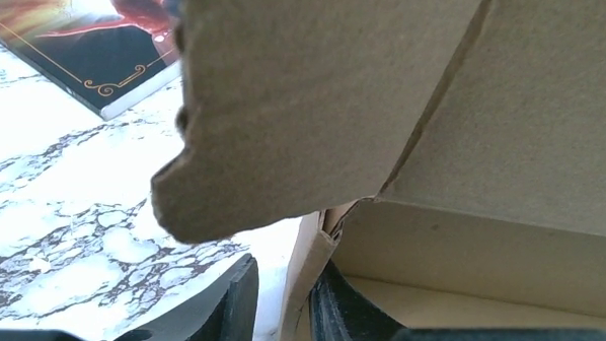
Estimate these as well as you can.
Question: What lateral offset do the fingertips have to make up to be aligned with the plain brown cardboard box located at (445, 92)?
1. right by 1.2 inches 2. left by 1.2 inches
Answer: 1

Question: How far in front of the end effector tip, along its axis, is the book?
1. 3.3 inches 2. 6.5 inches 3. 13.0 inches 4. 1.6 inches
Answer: 2

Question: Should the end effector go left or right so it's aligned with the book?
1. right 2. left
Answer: 2

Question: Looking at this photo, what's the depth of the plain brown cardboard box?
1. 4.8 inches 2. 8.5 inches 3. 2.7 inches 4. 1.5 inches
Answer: 3

